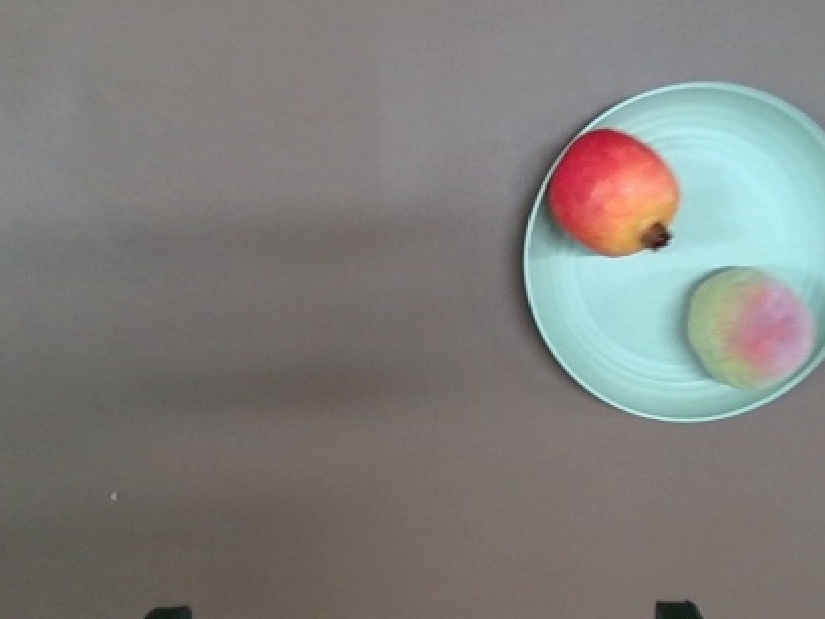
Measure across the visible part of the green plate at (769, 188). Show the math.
Real size ≈ 22.5 cm
Edge pixels: (695, 83), (695, 420)
Size in pixels = 420 - 83 = 337 px
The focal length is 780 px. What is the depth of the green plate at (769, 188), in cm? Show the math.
Distance = focal length · real size / size in pixels = 780 · 22.5 / 337 = 52.1 cm
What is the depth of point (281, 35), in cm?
50.8
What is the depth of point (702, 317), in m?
0.507
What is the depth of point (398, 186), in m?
0.527
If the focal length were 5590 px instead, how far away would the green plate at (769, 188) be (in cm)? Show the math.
Distance = focal length · real size / size in pixels = 5590 · 22.5 / 337 = 373.2 cm
